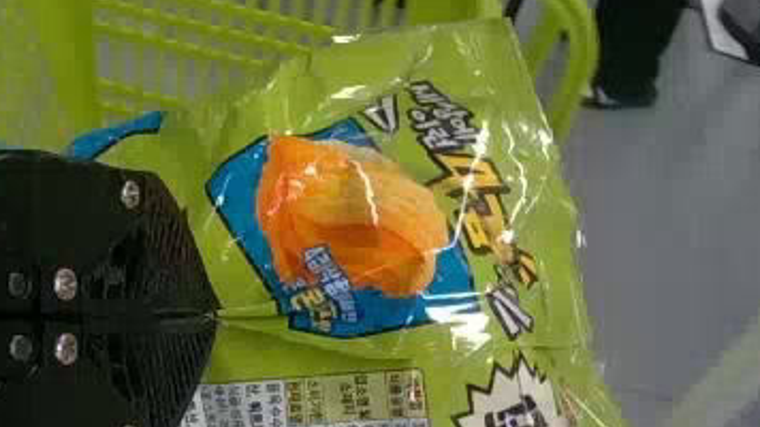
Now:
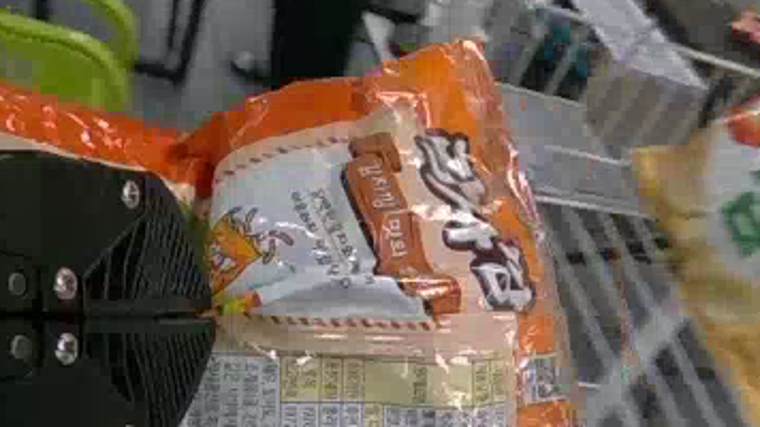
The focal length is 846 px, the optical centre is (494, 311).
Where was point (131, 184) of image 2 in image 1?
on the gripper
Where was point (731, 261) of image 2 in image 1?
out of view
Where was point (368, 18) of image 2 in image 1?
out of view
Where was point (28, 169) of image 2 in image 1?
on the gripper
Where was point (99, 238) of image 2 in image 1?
on the gripper
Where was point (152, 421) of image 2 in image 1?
on the gripper
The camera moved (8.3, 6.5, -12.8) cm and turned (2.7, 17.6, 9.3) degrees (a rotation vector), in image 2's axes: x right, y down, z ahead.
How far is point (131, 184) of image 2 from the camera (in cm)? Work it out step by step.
Match in image 1: it moves with the camera, so can't triangulate
Estimated depth ≈ 14.7 cm
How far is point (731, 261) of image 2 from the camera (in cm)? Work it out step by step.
Match in image 1: out of view, so can't triangulate
Estimated depth ≈ 42.1 cm
